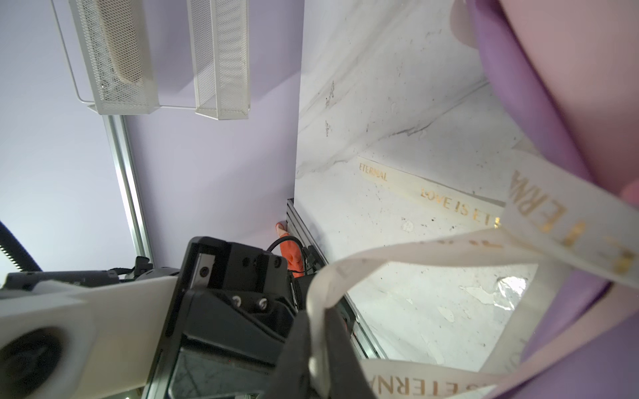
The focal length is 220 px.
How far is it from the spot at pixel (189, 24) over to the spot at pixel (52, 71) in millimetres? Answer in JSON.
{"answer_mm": 254}

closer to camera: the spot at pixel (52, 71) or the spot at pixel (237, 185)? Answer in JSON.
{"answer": "spot at pixel (52, 71)"}

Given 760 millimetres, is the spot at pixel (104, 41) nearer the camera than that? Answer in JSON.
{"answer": true}

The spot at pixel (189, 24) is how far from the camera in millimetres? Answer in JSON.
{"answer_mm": 448}

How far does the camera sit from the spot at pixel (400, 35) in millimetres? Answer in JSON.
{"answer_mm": 244}

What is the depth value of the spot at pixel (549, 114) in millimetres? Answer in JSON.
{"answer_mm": 91}

